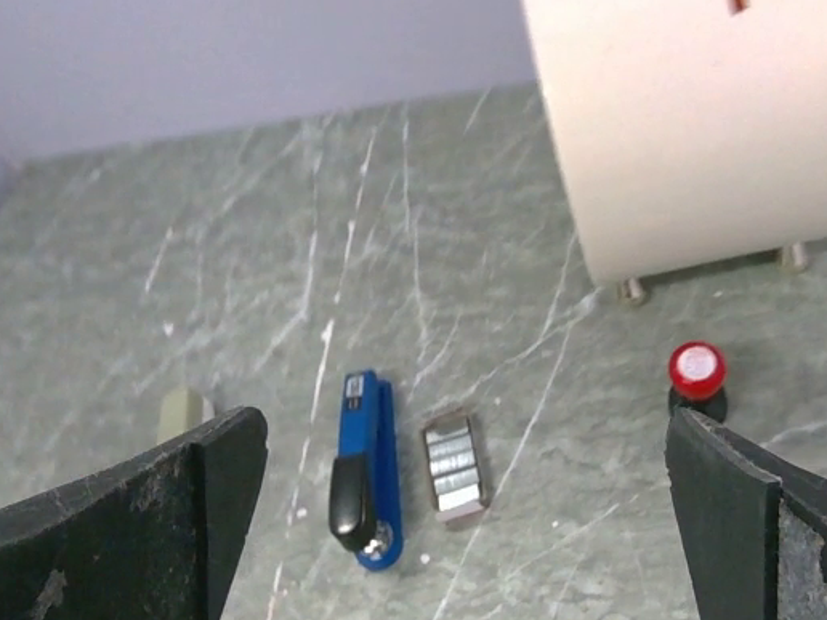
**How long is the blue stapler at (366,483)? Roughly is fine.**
Around 15 centimetres, longest side.

